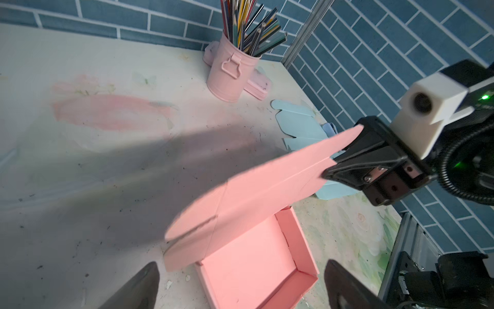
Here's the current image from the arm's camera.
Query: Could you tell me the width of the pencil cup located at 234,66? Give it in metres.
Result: approx. 0.087 meters
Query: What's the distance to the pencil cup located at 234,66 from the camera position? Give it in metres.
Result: approx. 0.373 meters
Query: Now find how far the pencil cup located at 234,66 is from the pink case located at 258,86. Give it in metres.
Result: approx. 0.139 meters
